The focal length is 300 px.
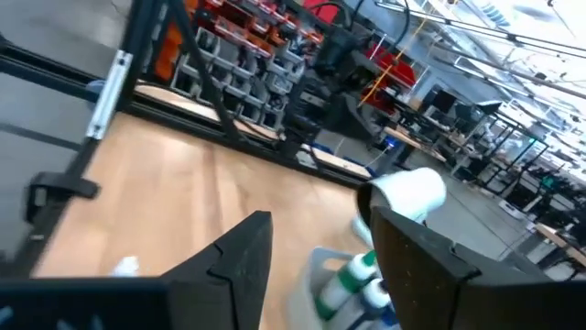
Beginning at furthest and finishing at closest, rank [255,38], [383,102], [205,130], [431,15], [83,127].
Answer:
[431,15] > [383,102] > [255,38] > [205,130] > [83,127]

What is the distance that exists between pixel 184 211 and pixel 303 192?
0.284 meters

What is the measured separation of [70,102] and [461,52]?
590.3cm

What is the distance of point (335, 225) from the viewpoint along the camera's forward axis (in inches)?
23.57

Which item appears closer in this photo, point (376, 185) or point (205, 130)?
point (376, 185)

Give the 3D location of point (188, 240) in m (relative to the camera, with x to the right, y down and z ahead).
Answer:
(-0.135, 0.094, 0.375)

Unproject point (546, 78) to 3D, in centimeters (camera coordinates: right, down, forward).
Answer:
(409.6, -142.9, 476.2)

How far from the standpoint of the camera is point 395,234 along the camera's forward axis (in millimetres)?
86

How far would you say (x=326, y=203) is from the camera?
65.9 cm

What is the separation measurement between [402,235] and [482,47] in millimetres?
6195

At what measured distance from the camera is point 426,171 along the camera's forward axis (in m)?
0.597

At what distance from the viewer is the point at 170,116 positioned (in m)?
0.577

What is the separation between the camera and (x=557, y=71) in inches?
184.39

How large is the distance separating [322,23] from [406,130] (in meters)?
1.556

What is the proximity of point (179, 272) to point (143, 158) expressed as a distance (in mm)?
452

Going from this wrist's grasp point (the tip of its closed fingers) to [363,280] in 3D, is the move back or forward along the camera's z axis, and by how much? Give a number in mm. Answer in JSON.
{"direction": "forward", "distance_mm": 229}

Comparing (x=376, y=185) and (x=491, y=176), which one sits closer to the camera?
(x=376, y=185)

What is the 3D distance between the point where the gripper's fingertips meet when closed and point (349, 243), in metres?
0.489

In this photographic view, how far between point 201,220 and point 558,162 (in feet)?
19.258

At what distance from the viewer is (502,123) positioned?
5004 millimetres

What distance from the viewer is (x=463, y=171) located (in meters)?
5.173

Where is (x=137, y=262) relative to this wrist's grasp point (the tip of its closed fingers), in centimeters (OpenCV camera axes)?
(-17.9, 8.5, 20.6)

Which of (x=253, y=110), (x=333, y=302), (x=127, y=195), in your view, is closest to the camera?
(x=333, y=302)

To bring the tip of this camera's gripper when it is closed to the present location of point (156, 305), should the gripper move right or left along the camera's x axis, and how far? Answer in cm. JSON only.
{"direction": "left", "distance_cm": 2.7}

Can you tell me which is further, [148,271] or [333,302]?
[333,302]

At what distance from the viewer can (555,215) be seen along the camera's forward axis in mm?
4227

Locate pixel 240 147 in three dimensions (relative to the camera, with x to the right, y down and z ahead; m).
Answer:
(-0.117, -0.041, 0.639)
